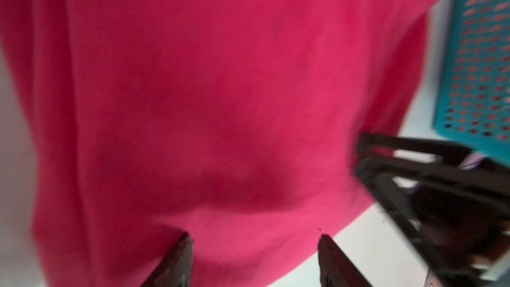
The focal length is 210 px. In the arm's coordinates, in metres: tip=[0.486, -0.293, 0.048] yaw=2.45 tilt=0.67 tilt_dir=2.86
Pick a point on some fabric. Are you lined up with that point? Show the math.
Fabric: at (169, 100)
Spot straight below the gripper: (228, 224)
Gap right in the picture: about -0.024 m
Gap up in the picture: about 0.062 m
Picture right, in the arm's axes = (cos(yaw), sin(yaw)) = (cos(2.45), sin(2.45)) = (-0.770, 0.638)
Picture up, in the arm's axes = (-sin(yaw), cos(yaw)) = (-0.638, -0.770)
Move = gap right * picture right + gap up * picture up = -0.024 * (-0.770, 0.638) + 0.062 * (-0.638, -0.770) = (-0.021, -0.063) m
New position = tip + move = (0.486, -0.293) + (-0.021, -0.063) = (0.465, -0.356) m
Distance to move = sqrt((-0.021)^2 + (-0.063)^2) = 0.066 m
Lined up (within 0.02 m)? 0.066 >= 0.02, so no
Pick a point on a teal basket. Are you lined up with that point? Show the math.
Teal basket: at (488, 115)
Spot straight below the gripper: (228, 224)
Gap right in the picture: about 0.333 m
Gap up in the picture: about 0.030 m
Picture right, in the arm's axes = (cos(yaw), sin(yaw)) = (cos(2.45), sin(2.45)) = (-0.770, 0.638)
Picture up, in the arm's axes = (-sin(yaw), cos(yaw)) = (-0.638, -0.770)
Move = gap right * picture right + gap up * picture up = 0.333 * (-0.770, 0.638) + 0.030 * (-0.638, -0.770) = (-0.276, 0.189) m
New position = tip + move = (0.486, -0.293) + (-0.276, 0.189) = (0.210, -0.104) m
Distance to move = sqrt((-0.276)^2 + 0.189^2) = 0.335 m
Lined up (within 0.02 m)? 0.335 >= 0.02, so no
